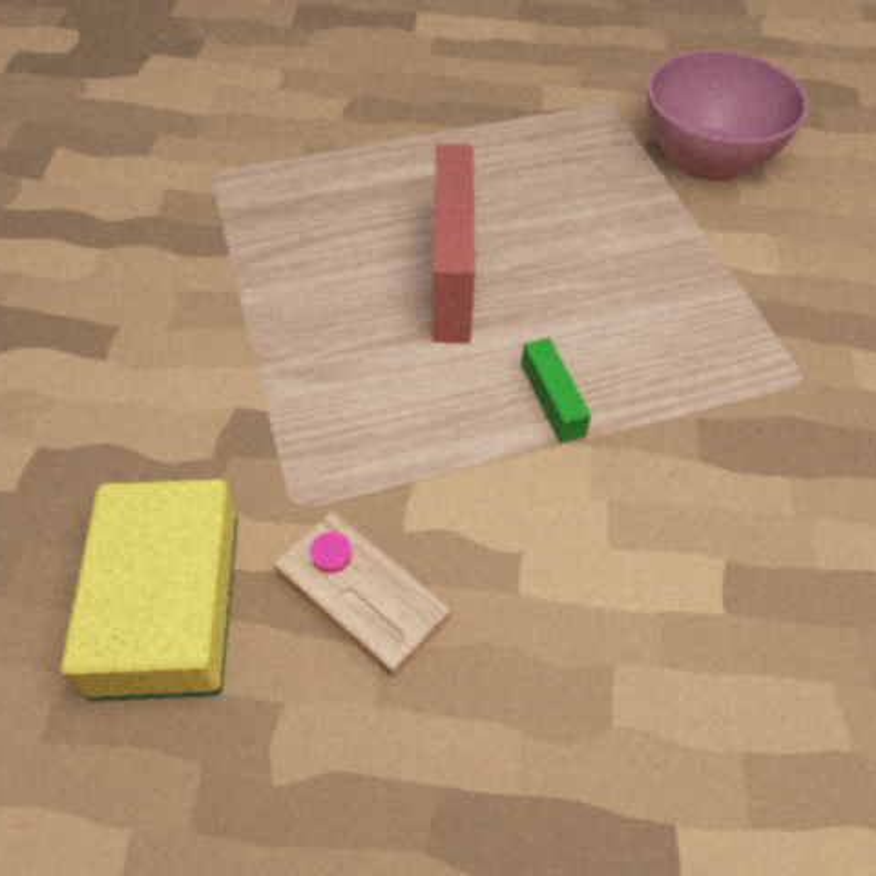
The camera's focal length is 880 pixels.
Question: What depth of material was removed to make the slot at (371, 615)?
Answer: ~0.3 cm

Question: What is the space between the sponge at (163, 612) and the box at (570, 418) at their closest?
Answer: ~17.8 cm

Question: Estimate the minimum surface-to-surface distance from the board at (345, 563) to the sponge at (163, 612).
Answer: ~2.1 cm

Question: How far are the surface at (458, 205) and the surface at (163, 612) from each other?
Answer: ~28.3 cm

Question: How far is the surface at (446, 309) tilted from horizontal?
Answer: ~90 degrees

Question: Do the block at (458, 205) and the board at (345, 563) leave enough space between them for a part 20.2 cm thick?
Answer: no

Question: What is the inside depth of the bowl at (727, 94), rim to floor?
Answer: ~4.6 cm

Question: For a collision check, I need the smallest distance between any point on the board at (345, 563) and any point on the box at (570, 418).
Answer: ~11.8 cm

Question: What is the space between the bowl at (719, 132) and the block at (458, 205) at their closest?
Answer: ~13.5 cm

